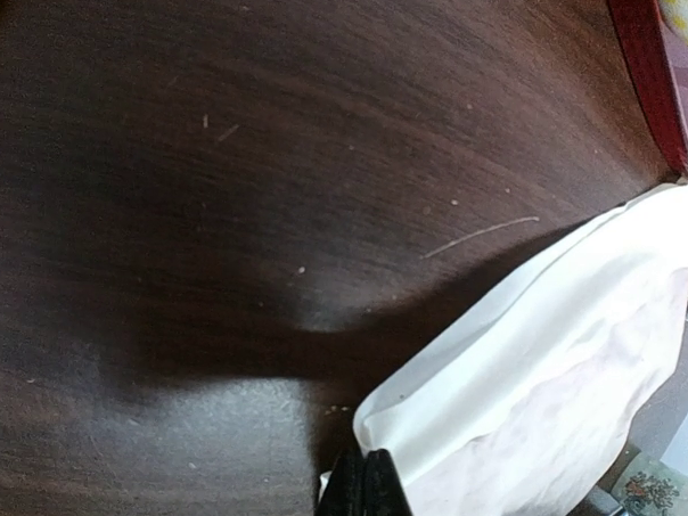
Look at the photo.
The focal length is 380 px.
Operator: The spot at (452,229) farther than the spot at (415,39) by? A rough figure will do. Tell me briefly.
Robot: By about 0.02m.
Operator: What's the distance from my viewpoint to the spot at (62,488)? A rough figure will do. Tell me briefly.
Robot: Roughly 0.09m from the viewpoint.
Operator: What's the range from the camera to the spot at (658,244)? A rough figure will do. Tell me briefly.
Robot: Looks like 0.18m.
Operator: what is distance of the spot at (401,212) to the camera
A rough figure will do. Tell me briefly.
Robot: Somewhere near 0.11m.
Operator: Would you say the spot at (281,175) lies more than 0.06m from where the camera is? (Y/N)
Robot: Y
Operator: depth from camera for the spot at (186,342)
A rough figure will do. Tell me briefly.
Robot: Roughly 0.09m from the viewpoint.
